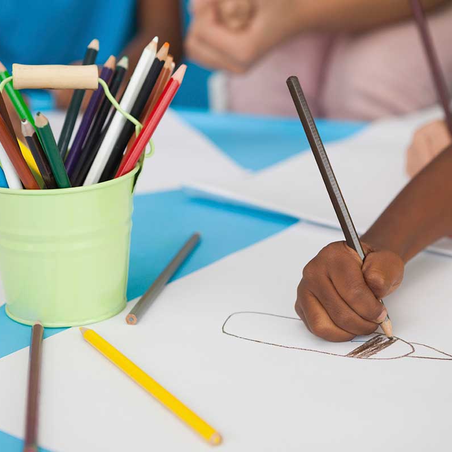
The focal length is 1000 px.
From where this photo was taken, how far away is the yellow pencil on table seen at <152, 387> (cm)? Round it. Number only.
58
I'd like the real length of the brown pencil on paper seen at <329, 177>, please. In cm, please. Round it. Number only.
17
Is the yellow pencil on table seen at <152, 387>'s width under 2 centimetres?
Yes.
